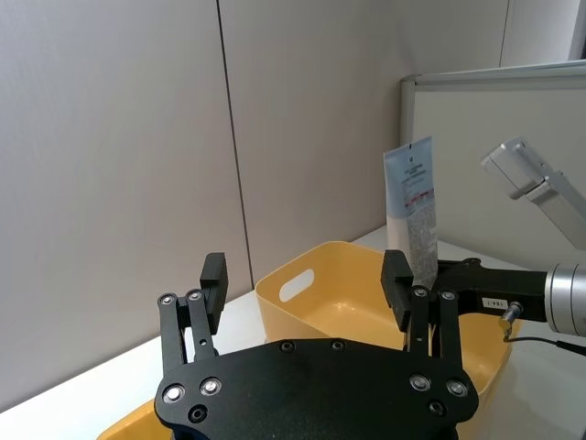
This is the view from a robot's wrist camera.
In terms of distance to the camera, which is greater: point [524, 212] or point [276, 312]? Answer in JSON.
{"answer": "point [524, 212]"}

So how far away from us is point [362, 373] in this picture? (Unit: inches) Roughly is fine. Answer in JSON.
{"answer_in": 5}

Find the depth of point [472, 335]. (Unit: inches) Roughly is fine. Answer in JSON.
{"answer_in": 19}

